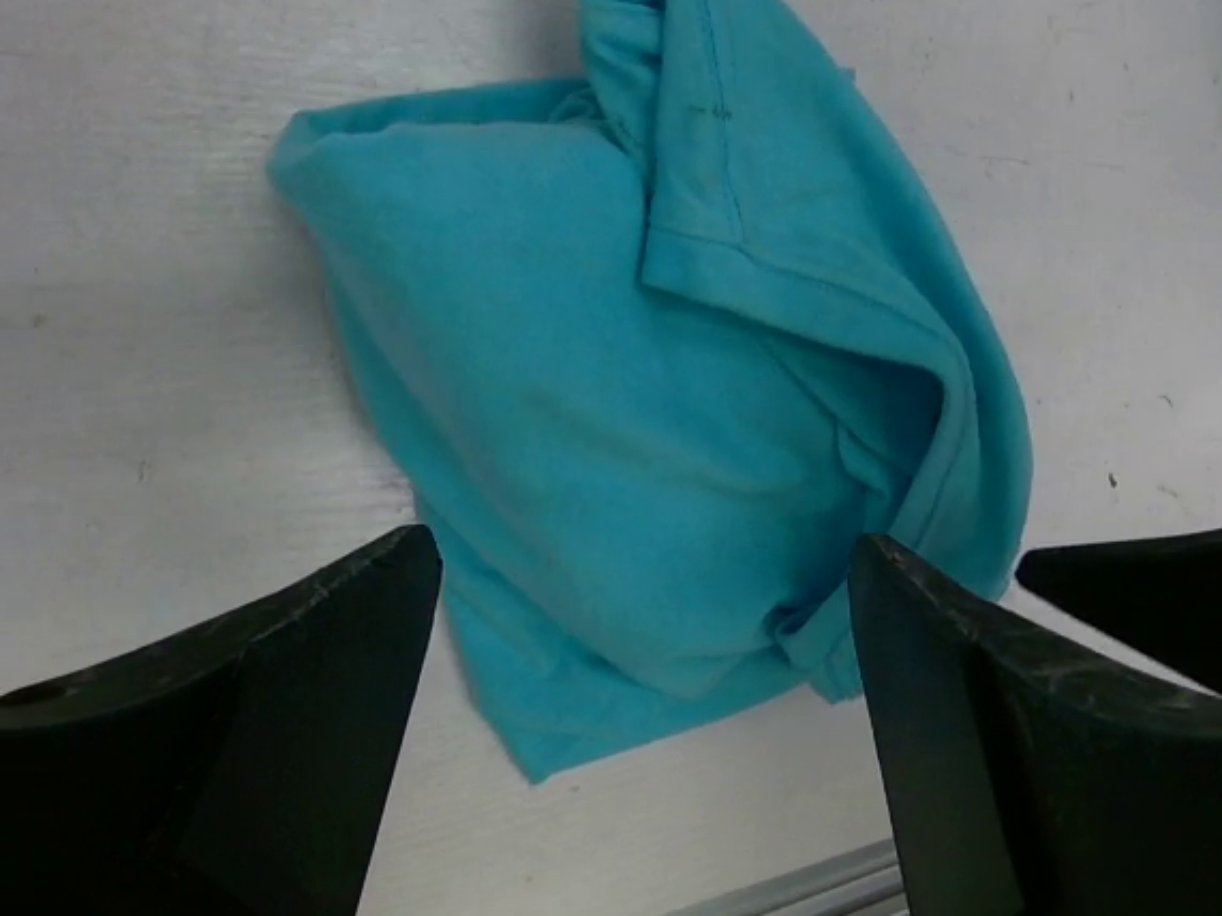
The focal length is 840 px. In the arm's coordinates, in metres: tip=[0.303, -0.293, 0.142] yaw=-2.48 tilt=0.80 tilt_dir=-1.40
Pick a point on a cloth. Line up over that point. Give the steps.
Cloth: at (673, 349)
Going straight down, the gripper lands at: (517, 463)
Offset right in the image ≈ 0.048 m
Offset up in the image ≈ 0.027 m
Image right, in the arm's axes = (cos(yaw), sin(yaw)) = (cos(-2.48), sin(-2.48)) = (-0.789, -0.614)
Image up, in the arm's axes = (-sin(yaw), cos(yaw)) = (0.614, -0.789)
Move = offset right * image right + offset up * image up = 0.048 * (-0.789, -0.614) + 0.027 * (0.614, -0.789) = (-0.021, -0.051) m
Target = tip + move = (0.303, -0.293) + (-0.021, -0.051) = (0.282, -0.344) m
Length of the move = sqrt((-0.021)^2 + (-0.051)^2) = 0.055 m
Lined up already (within 0.02 m)? 0.055 >= 0.02, so no
